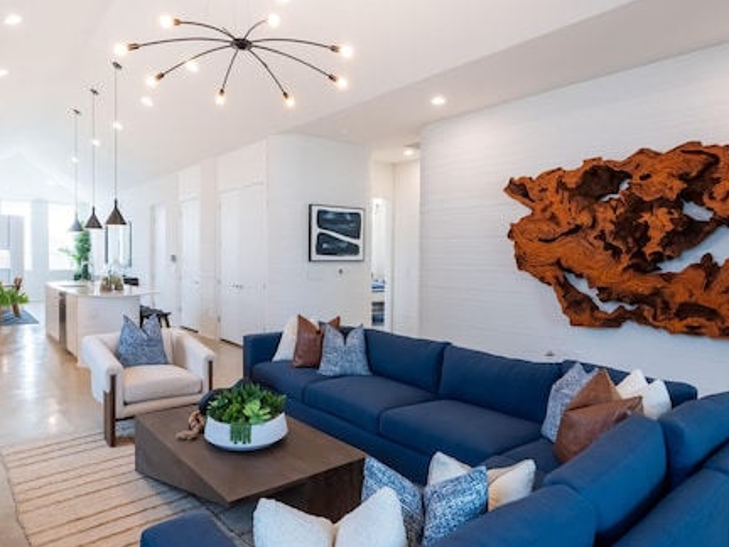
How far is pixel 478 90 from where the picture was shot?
460 centimetres

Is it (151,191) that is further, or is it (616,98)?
(151,191)

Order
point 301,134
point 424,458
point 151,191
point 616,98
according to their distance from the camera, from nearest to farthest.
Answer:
1. point 424,458
2. point 616,98
3. point 301,134
4. point 151,191

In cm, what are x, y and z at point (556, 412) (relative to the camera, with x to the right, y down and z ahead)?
(98, 71, 262)

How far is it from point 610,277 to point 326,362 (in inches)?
94.4

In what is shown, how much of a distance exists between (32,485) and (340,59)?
13.4 feet

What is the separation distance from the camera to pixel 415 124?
5.76 meters

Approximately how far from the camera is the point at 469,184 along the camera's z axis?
532 cm

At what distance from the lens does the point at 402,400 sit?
10.7ft

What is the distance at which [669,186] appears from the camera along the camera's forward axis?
3763mm

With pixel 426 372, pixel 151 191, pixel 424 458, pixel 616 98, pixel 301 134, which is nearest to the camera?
pixel 424 458

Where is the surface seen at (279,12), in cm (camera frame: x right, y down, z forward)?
(-77, -234, 434)

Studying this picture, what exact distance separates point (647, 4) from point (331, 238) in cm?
437

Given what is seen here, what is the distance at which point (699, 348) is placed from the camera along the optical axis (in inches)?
153

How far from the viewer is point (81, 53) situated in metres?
6.44

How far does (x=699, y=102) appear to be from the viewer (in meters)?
3.83

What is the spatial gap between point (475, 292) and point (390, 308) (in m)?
3.18

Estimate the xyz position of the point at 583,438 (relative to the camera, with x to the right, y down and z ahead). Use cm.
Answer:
(91, 69, 215)

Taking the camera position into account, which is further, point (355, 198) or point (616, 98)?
point (355, 198)

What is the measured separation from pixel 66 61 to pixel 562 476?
7.69 m

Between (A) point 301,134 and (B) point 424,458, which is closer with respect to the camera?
(B) point 424,458

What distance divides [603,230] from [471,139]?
70.7 inches

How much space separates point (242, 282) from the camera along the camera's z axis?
7127mm
